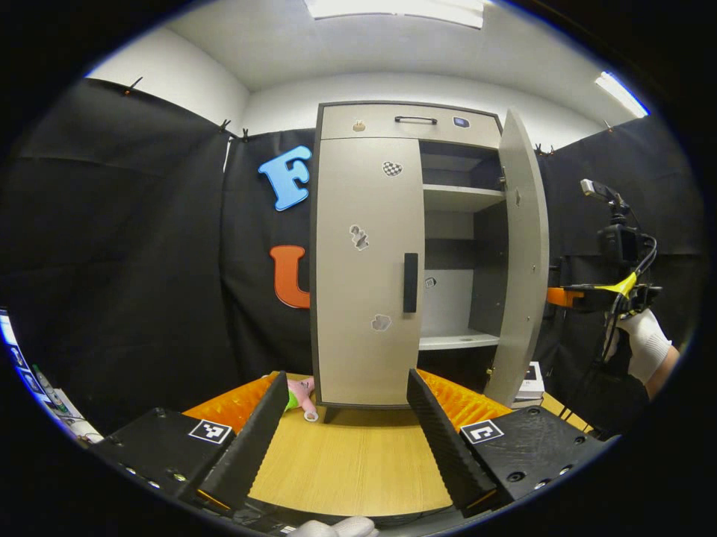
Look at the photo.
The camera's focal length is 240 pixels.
The distance separating the orange ribbed mat at (469, 402) and the vertical black bar handle at (409, 283) is roughly 43 cm.
Of the vertical black bar handle at (409, 283) and the orange ribbed mat at (469, 402), the more remote from the camera is the vertical black bar handle.
Between the point at (317, 438) and the point at (449, 404), the nearer to the camera turns out to be the point at (449, 404).
The camera is separated from the point at (516, 169) by 41 cm.
Of the point at (457, 360) and the point at (497, 303), the one in front from the camera's view is the point at (497, 303).
The point at (221, 312) sits 93 cm from the camera.
From the lens, the point at (327, 334) is about 56 cm away.
As the crow flies, the point at (221, 312) to the point at (449, 404) is 108 cm.
